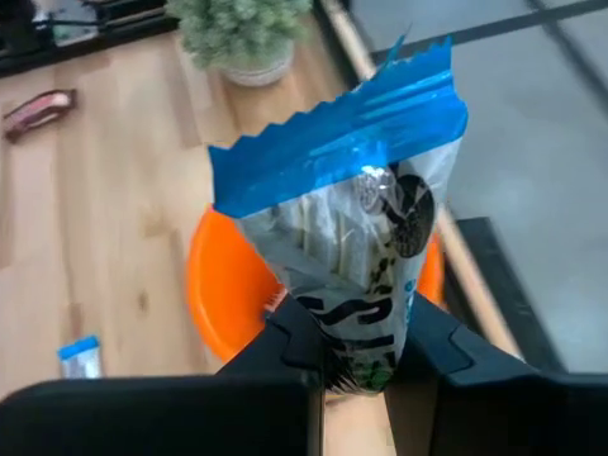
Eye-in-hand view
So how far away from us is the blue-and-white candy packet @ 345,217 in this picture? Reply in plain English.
The blue-and-white candy packet @ 345,217 appears at a camera distance of 63 millimeters.
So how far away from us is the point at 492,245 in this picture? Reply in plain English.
The point at 492,245 appears at a camera distance of 758 millimeters.
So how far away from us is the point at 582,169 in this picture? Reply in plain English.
The point at 582,169 appears at a camera distance of 1332 millimeters.
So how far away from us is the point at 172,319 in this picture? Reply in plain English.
The point at 172,319 appears at a camera distance of 404 millimeters.
